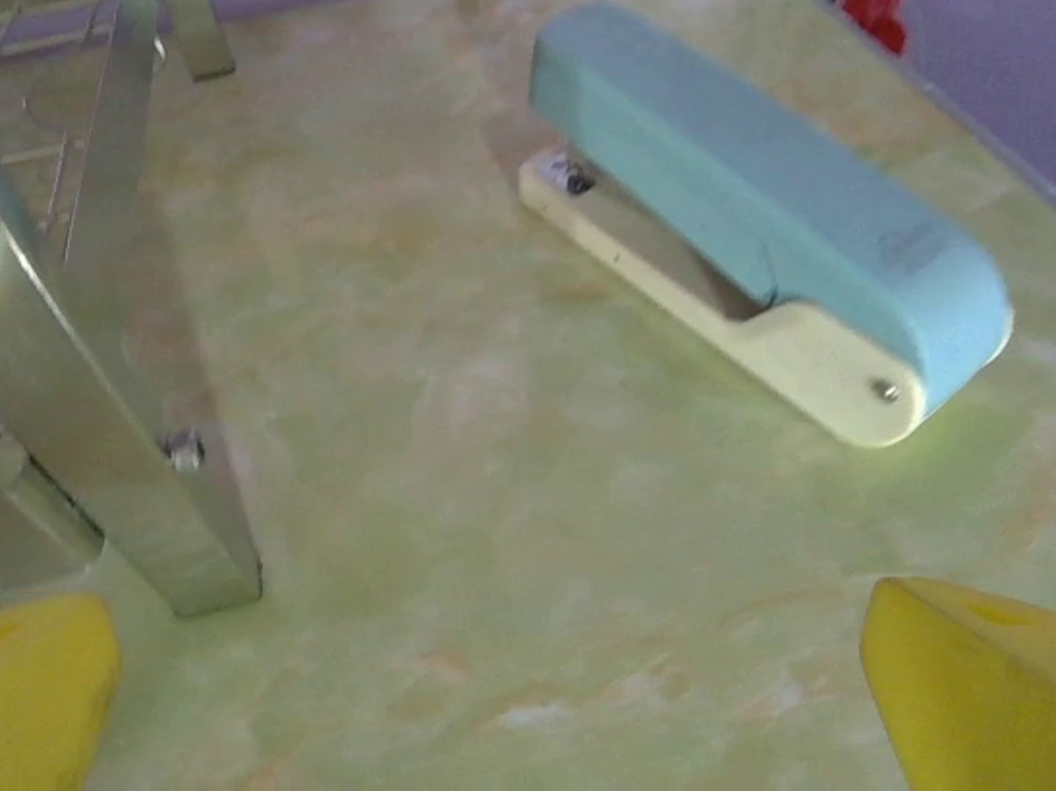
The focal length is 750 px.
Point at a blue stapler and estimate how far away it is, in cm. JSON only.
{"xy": [759, 253], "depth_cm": 18.9}
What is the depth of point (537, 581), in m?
0.179
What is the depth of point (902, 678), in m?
0.086
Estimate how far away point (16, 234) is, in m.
0.102
